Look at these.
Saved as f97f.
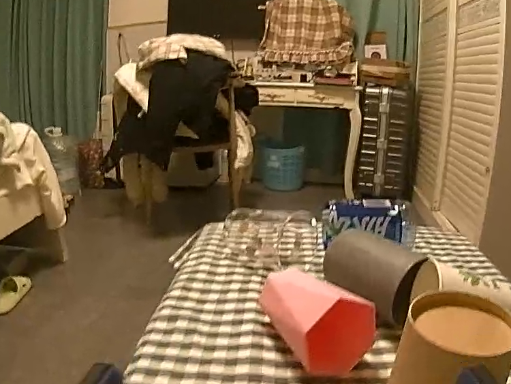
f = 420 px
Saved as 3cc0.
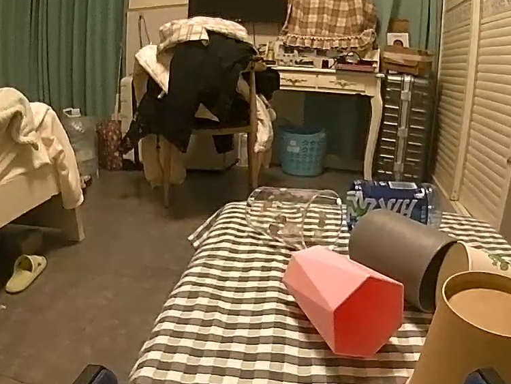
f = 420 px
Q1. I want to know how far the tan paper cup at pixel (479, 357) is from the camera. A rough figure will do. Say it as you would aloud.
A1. twenty centimetres

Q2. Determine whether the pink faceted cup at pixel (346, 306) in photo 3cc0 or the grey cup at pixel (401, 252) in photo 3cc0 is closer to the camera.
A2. the pink faceted cup

